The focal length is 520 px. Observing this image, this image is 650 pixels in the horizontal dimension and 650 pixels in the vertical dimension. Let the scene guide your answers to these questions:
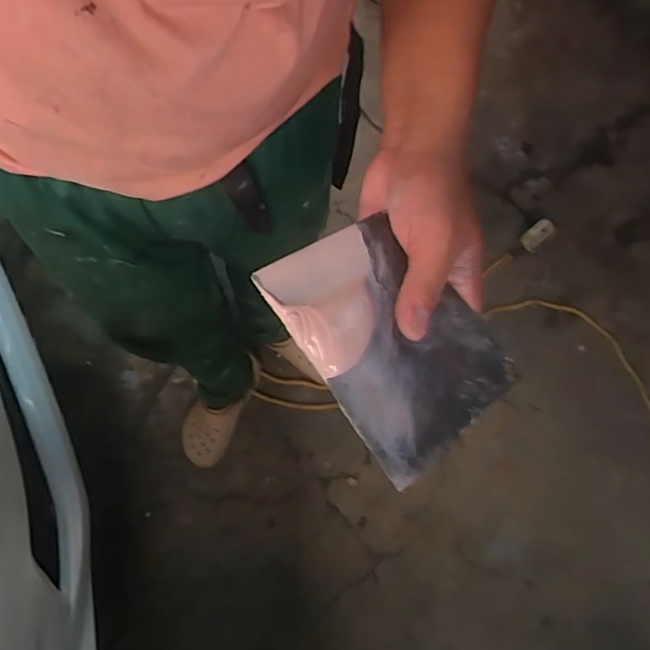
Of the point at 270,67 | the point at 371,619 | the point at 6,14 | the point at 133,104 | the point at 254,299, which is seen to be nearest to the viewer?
the point at 6,14

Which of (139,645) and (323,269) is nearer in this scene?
(323,269)

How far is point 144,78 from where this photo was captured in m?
0.27

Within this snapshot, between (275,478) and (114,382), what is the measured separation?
1.553ft

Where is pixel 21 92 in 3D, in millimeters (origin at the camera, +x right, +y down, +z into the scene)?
(-161, -123, 276)

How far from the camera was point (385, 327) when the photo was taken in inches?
11.79

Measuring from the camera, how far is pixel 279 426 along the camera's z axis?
129.7cm

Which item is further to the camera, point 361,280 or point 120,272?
point 120,272

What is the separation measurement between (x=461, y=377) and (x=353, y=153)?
0.46 metres

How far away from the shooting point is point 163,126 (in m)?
0.31

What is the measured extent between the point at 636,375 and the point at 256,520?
96.9 centimetres

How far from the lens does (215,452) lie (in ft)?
4.06

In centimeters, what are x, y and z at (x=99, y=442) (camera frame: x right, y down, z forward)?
(-54.4, 28.2, 125.8)

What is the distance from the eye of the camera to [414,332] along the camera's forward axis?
11.30 inches

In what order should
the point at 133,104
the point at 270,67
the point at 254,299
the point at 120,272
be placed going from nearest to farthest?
the point at 133,104, the point at 270,67, the point at 120,272, the point at 254,299

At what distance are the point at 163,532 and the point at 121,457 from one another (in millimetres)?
204

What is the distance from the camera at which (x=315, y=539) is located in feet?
4.05

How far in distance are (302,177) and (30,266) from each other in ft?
3.71

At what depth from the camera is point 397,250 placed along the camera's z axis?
308 mm

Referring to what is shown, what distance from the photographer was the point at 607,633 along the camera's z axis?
120.2cm

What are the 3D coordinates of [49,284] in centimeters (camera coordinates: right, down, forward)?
(-71.2, -10.6, 135.2)

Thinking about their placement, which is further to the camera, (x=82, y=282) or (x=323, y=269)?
(x=82, y=282)

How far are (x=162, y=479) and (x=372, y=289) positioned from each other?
111.8 centimetres
